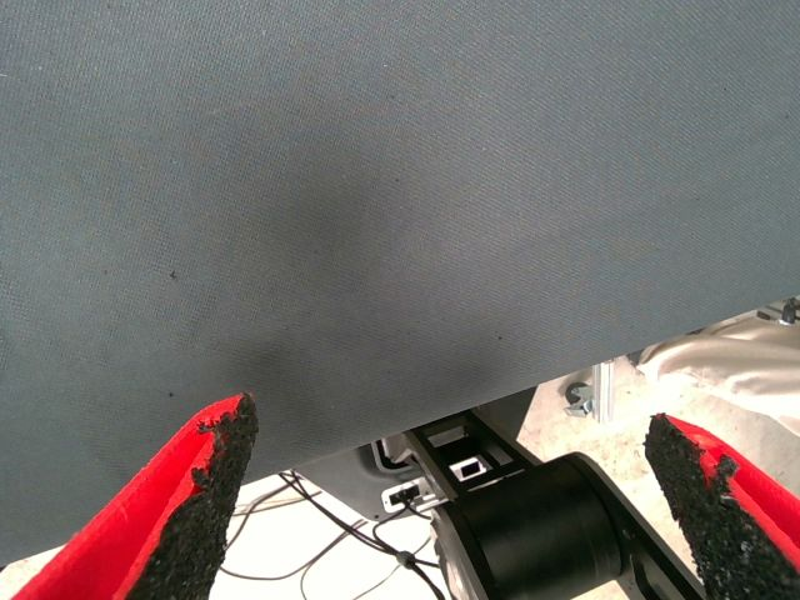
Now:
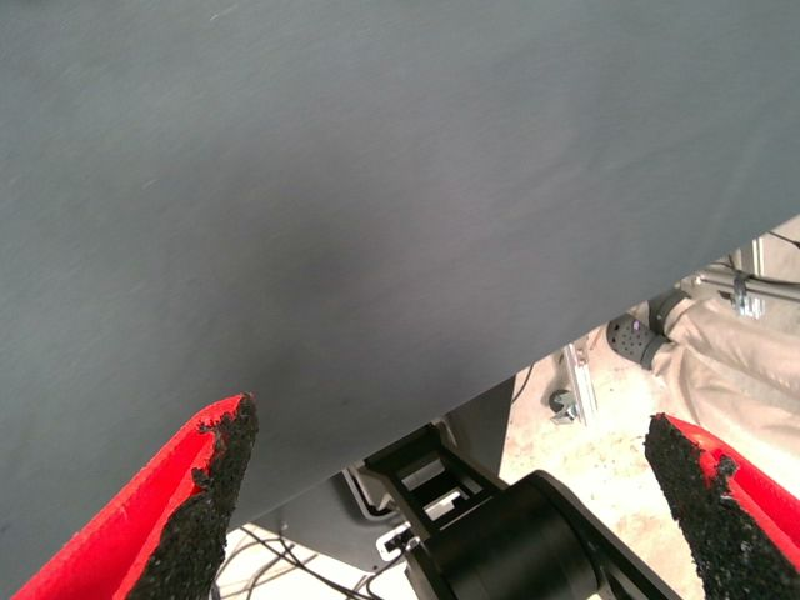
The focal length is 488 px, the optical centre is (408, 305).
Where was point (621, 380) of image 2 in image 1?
[641, 384]
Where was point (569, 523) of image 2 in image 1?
[605, 507]
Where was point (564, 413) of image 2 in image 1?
[579, 405]
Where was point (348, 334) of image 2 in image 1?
[524, 267]
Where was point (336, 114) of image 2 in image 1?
[578, 30]
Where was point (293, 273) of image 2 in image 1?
[493, 191]
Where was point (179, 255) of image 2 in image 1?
[396, 148]
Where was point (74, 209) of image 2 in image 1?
[313, 76]
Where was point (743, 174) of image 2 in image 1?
out of view
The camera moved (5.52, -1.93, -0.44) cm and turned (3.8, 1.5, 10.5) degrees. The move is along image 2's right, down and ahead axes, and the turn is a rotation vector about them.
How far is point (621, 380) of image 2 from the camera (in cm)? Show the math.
Same point in image 1: (641, 384)
Lens distortion: small
Without the rotation = (641, 384) rotated by (-3.8, -1.5, -10.5) degrees = (641, 373)
Shift in x = 641 - 621 = 20 px
Pixels from centre = 641 - 408 = 233 px
Depth = (focal length * move right - pixels from centre * move ahead) / shift = (488 * 5.52 - 233 * (-0.44)) / 20 = (2693.76 - (-102.52)) / 20 = 2796.28 / 20 = 139.8 cm
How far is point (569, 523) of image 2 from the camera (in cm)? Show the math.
Same point in image 1: (605, 507)
Lens distortion: small
Without the rotation = (605, 507) rotated by (-3.8, -1.5, -10.5) degrees = (632, 504)
Shift in x = 632 - 569 = 63 px
Pixels from centre = 632 - 408 = 224 px
Depth = (focal length * move right - pixels from centre * move ahead) / shift = (488 * 5.52 - 224 * (-0.44)) / 63 = (2693.76 - (-98.56)) / 63 = 2792.32 / 63 = 44.3 cm
